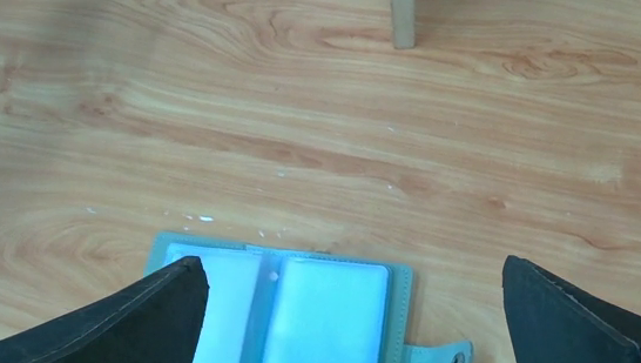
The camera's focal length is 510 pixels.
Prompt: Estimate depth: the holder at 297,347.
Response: About 26.3 centimeters

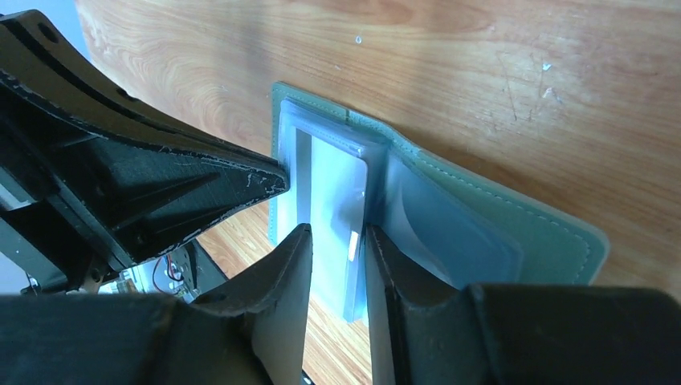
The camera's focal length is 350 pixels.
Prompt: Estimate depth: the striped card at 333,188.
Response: About 15.2 centimeters

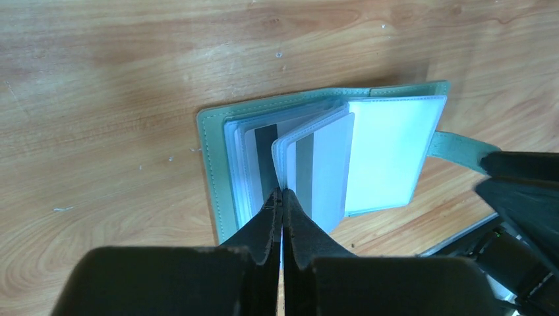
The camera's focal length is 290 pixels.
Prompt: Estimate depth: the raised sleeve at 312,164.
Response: About 15.1 centimeters

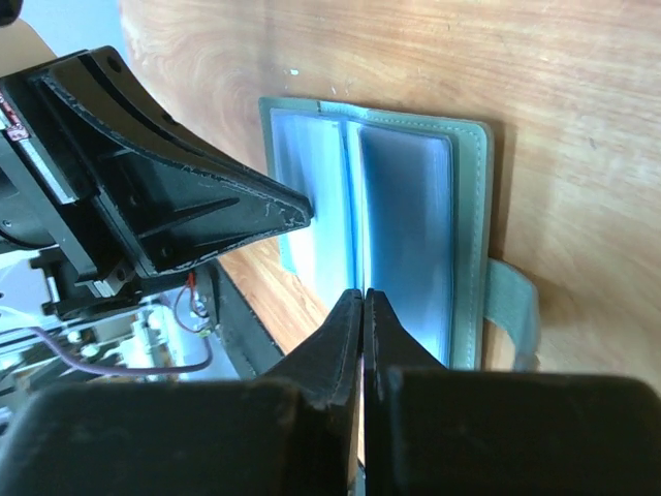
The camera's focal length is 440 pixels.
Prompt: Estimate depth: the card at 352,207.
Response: About 18.8 centimeters

